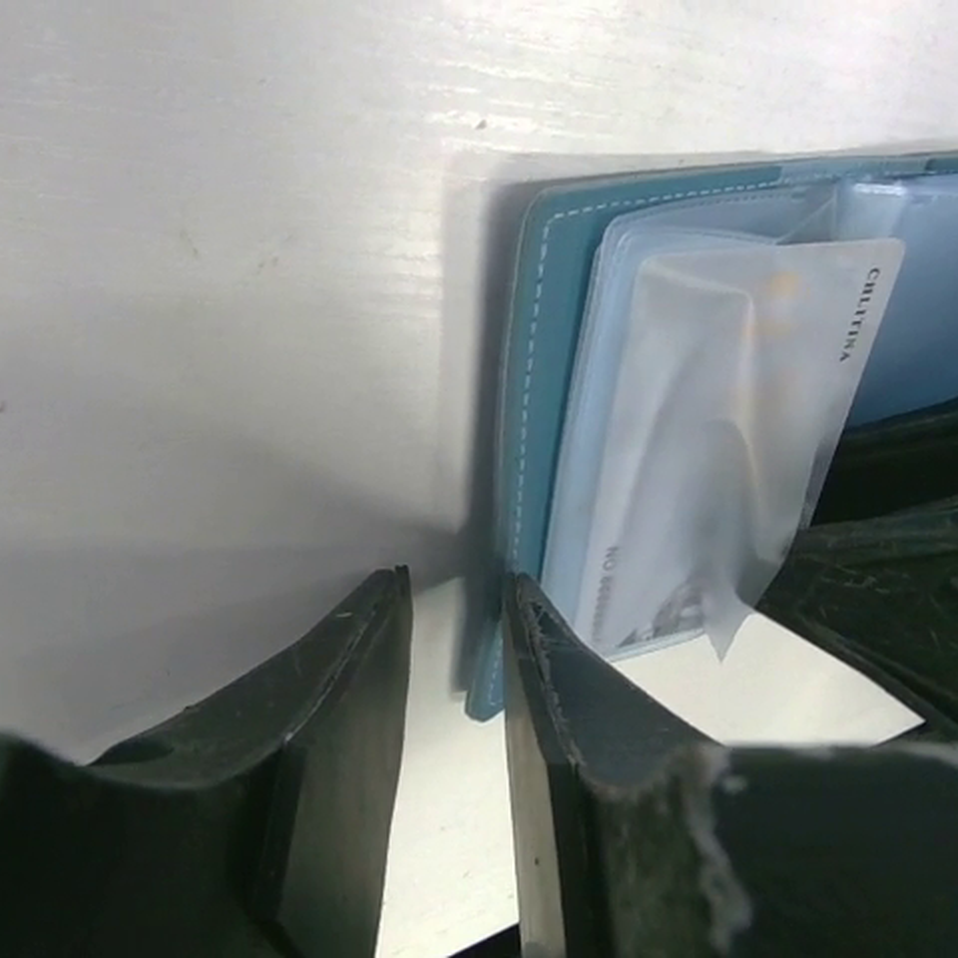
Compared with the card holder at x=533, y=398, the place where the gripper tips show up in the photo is lower.
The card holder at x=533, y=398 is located 35 millimetres from the end effector's fingertips.
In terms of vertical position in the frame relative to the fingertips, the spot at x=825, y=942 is further down.
